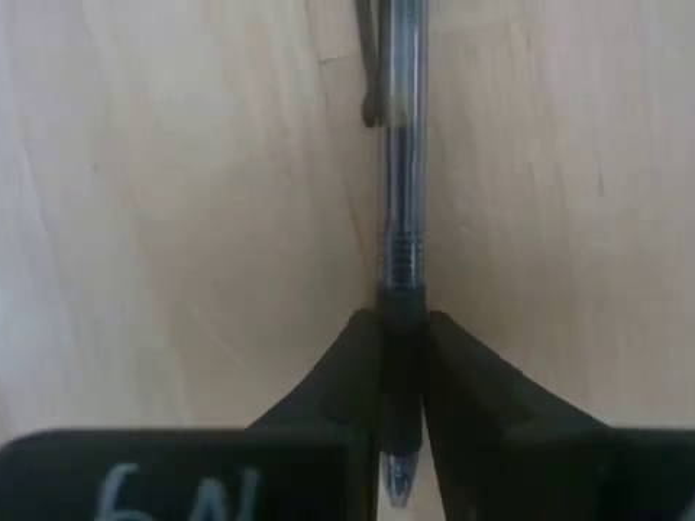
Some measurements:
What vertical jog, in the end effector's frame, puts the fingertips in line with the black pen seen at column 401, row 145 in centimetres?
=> up: 4.6
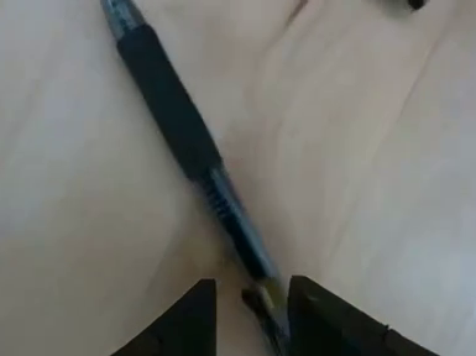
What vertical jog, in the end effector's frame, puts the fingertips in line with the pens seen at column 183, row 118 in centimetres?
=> up: 4.6
